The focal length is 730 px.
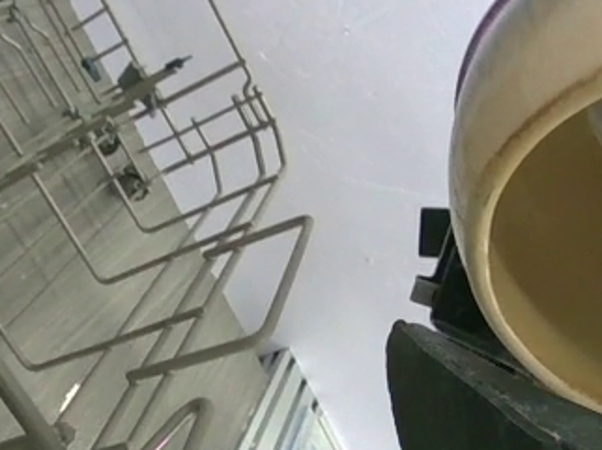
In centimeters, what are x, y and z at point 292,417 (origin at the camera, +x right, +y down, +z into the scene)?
(-1.0, 21.2, 80.8)

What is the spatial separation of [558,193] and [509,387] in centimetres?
8.6

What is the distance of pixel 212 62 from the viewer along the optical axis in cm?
73.9

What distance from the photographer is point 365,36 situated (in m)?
0.705

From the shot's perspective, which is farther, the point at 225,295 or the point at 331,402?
the point at 331,402

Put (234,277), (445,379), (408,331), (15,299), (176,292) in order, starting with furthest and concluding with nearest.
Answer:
(234,277)
(176,292)
(15,299)
(408,331)
(445,379)

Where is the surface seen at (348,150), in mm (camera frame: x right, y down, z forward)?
(45, -74, 744)

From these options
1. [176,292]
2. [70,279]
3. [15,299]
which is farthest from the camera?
[176,292]

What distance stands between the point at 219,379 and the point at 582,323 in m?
0.566

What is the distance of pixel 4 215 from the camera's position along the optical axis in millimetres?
495

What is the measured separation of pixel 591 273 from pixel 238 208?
618mm

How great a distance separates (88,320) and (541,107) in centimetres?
47.6

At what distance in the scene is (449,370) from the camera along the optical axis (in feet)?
0.394

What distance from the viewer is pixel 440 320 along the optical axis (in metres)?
0.266

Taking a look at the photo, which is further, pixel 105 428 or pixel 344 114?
pixel 344 114

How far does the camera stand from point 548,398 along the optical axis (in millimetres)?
107

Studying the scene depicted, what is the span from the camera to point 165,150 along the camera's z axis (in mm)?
746

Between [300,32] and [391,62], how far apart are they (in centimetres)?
9.1

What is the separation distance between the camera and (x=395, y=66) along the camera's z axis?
0.709 metres

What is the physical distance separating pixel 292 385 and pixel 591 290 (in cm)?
68.8

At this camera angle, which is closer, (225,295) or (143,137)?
(143,137)

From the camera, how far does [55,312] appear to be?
514 mm

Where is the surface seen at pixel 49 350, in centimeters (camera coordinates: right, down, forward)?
(-17.6, 8.8, 49.4)
